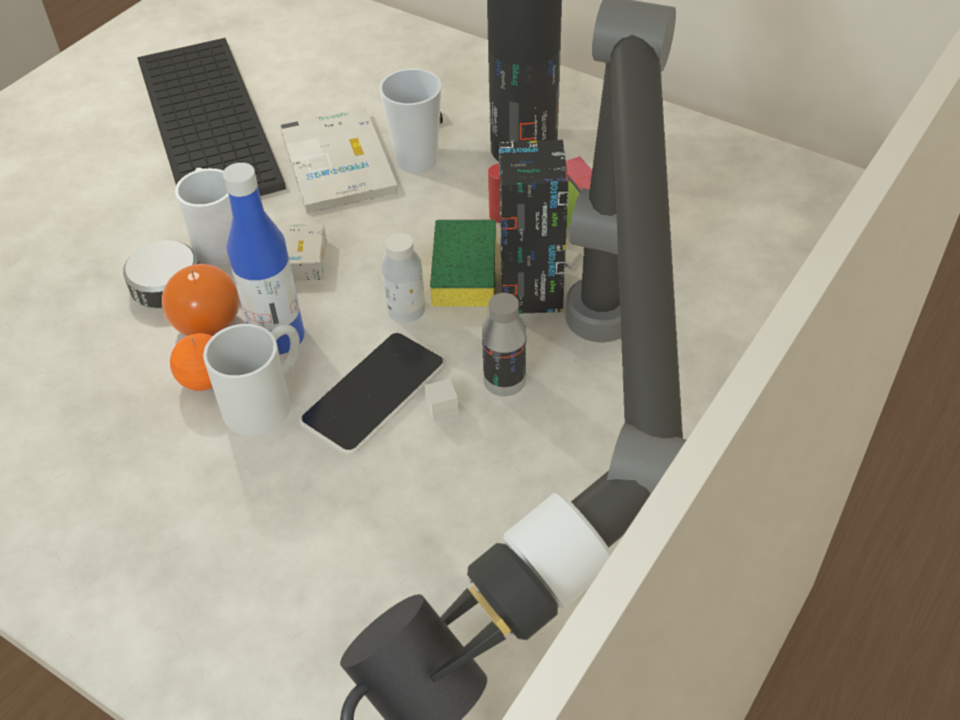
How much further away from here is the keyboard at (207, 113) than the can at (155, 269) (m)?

Approximately 0.23 m.

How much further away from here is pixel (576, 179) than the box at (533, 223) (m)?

Approximately 0.21 m.

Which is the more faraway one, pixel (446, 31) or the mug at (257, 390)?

Pixel (446, 31).

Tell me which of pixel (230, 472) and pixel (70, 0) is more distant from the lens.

Pixel (70, 0).

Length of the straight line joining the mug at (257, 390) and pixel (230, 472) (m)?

Approximately 0.09 m.

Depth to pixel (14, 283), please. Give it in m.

Approximately 1.30 m.

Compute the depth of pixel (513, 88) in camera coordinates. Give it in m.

Approximately 1.33 m.

